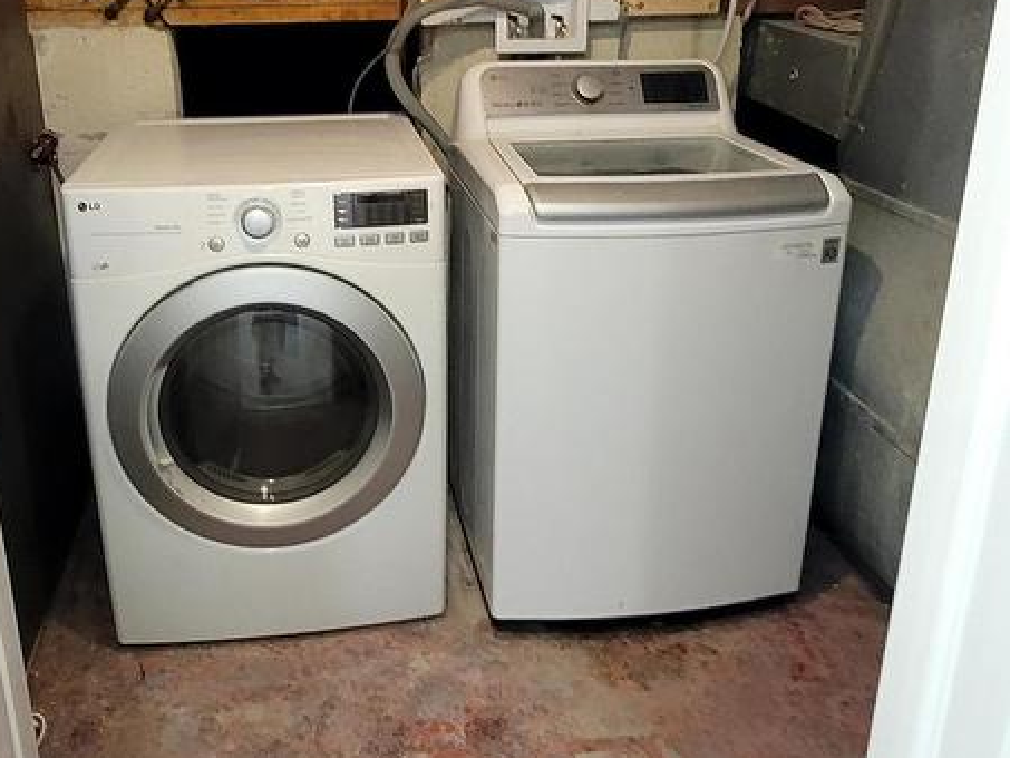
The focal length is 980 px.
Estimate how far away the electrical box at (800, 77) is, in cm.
221.7
